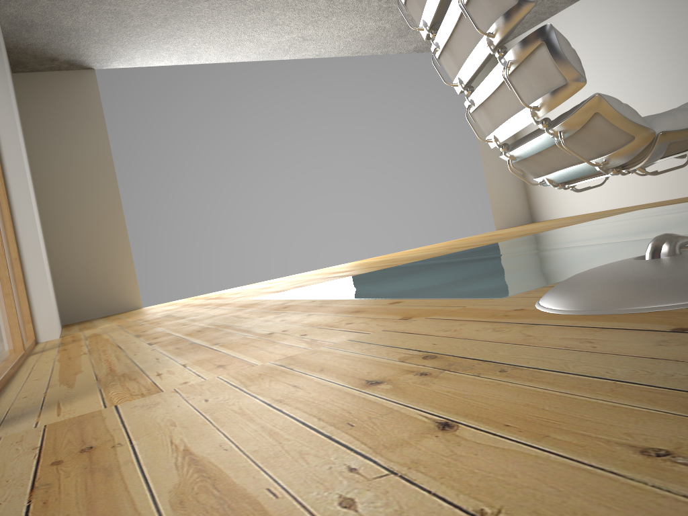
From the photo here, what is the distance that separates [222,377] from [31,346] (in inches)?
97.0

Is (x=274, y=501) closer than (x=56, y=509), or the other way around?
(x=274, y=501)

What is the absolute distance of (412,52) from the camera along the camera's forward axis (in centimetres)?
758

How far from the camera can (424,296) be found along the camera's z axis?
6.48 ft

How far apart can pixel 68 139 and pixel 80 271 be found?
4.27ft

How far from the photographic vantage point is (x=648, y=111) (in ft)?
20.9

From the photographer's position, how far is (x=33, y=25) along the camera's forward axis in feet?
15.7

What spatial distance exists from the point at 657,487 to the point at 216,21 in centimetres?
563

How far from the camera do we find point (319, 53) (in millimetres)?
6897

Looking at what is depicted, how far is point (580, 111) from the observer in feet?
3.35

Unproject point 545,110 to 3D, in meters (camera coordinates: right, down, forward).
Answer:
(0.37, -0.24, 1.08)

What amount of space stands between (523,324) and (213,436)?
0.64 metres

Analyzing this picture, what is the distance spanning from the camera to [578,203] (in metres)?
7.43

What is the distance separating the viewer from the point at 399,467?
579mm

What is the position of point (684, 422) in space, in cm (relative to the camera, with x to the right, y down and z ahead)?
(31, 17, 55)

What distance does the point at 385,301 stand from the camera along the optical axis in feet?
6.82

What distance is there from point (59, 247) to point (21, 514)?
18.3 ft

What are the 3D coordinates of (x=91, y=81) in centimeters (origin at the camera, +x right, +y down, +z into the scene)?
(-253, -159, 596)

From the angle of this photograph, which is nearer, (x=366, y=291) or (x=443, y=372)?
(x=443, y=372)

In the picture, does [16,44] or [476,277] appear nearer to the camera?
[476,277]

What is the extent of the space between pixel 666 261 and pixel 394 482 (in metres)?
0.89

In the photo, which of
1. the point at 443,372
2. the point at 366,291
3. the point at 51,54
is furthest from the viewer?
the point at 51,54

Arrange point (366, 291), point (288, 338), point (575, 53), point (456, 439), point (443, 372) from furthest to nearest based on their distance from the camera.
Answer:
point (366, 291)
point (288, 338)
point (575, 53)
point (443, 372)
point (456, 439)
